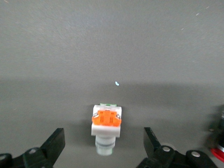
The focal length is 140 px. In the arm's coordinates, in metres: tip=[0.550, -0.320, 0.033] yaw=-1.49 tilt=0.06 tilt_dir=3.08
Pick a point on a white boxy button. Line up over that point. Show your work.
White boxy button: pixel (106, 130)
Going straight down, the gripper lands at: (105, 133)
Error right in the picture ≈ 0.002 m
Error up in the picture ≈ 0.004 m
Picture right, in the arm's axes = (cos(yaw), sin(yaw)) = (cos(-1.49), sin(-1.49)) = (0.081, -0.997)
Picture up, in the arm's axes = (-sin(yaw), cos(yaw)) = (0.997, 0.081)
Move = error right × picture right + error up × picture up = 0.002 × (0.081, -0.997) + 0.004 × (0.997, 0.081) = (0.004, -0.002) m
Goal = tip + move = (0.550, -0.320) + (0.004, -0.002) = (0.554, -0.322) m
Length of the move = √(0.004² + (-0.002)²) = 0.004 m
Lined up before moving (within 0.02 m)? 0.004 < 0.02, so yes
